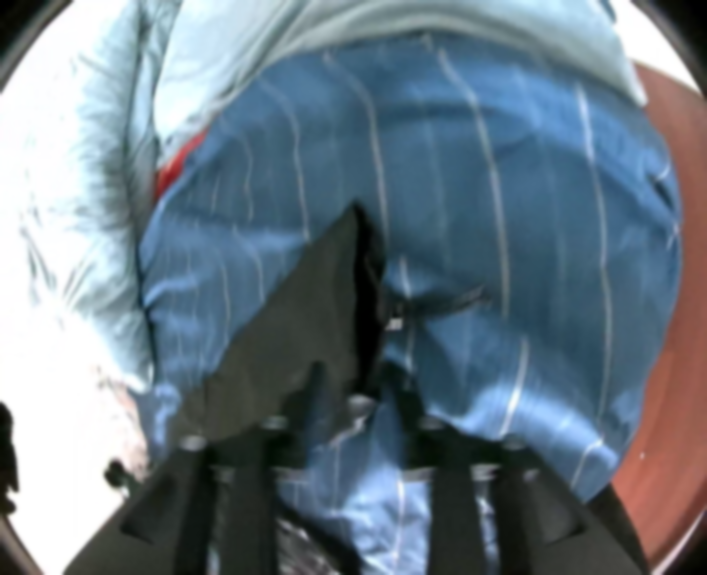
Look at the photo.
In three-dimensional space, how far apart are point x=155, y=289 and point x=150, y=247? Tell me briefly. The straight-line distance between point x=155, y=289 and point x=150, y=247 is 57 mm.
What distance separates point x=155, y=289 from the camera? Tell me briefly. Point x=155, y=289 has a depth from the camera of 309 mm.
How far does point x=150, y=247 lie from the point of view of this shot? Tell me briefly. From the lens, point x=150, y=247 is about 298 mm away.
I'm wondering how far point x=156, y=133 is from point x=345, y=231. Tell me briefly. In the real scene, point x=345, y=231 and point x=156, y=133 are separated by 416 mm, point to point.
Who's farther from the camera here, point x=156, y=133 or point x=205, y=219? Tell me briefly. Comparing how far point x=156, y=133 and point x=205, y=219 are from the camera, the farther is point x=156, y=133.
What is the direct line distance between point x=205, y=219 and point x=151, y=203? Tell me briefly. The Euclidean distance from point x=205, y=219 to point x=151, y=203 measures 204 mm.
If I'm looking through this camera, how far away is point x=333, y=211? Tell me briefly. The estimated depth of point x=333, y=211 from the camera is 174 mm.
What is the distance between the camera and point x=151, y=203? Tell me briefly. The z-distance from the camera to point x=151, y=203 is 333 mm.
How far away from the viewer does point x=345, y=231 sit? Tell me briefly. Point x=345, y=231 lies at roughly 152 mm from the camera.
